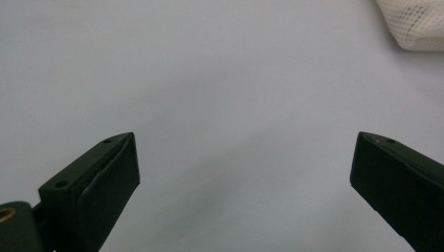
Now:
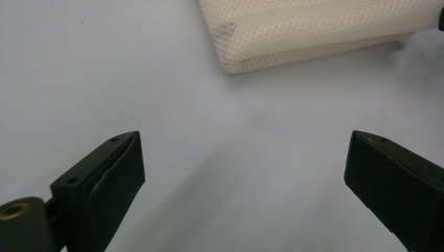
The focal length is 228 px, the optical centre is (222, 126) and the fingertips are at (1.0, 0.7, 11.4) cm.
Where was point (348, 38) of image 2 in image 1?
out of view
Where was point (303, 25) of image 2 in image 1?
out of view
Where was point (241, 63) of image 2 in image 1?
[420, 40]
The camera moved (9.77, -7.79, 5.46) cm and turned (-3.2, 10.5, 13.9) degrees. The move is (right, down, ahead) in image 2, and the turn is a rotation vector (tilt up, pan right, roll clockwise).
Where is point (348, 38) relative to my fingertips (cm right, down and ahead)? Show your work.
In image 1: out of view, so can't triangulate
Depth by eye ≈ 17.6 cm
Right of the camera = (x − centre x) × depth ÷ focal length = (348 − 222) × 17.6 ÷ 228 = 9.7 cm
Down from the camera = (y − centre y) × depth ÷ focal length = (38 − 126) × 17.6 ÷ 228 = -6.8 cm
From the fingertips = (right, down, depth) − fingertips = (9.7, -6.8, 17.6) − (1.0, 0.7, 11.4) = (8.7, -7.5, 6.2) cm
Between the fingers? no
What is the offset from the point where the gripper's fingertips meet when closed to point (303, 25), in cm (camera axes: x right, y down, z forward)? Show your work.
In image 1: out of view, so can't triangulate
Depth by eye ≈ 16.3 cm
Right of the camera = (x − centre x) × depth ÷ focal length = (303 − 222) × 16.3 ÷ 228 = 5.8 cm
Down from the camera = (y − centre y) × depth ÷ focal length = (25 − 126) × 16.3 ÷ 228 = -7.2 cm
From the fingertips = (right, down, depth) − fingertips = (5.8, -7.2, 16.3) − (1.0, 0.7, 11.4) = (4.8, -7.9, 4.9) cm
Between the fingers? no
